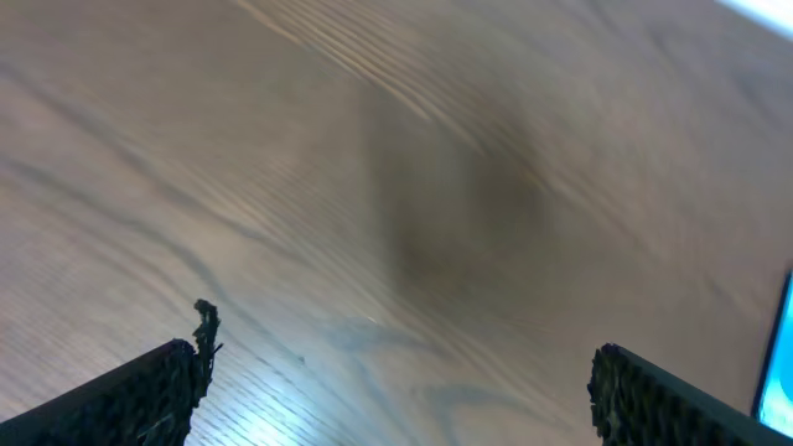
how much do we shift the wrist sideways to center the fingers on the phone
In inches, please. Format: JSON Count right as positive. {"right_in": 12.9}
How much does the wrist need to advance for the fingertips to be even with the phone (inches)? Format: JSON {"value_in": 6.8}
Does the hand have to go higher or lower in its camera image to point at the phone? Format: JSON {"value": "down"}
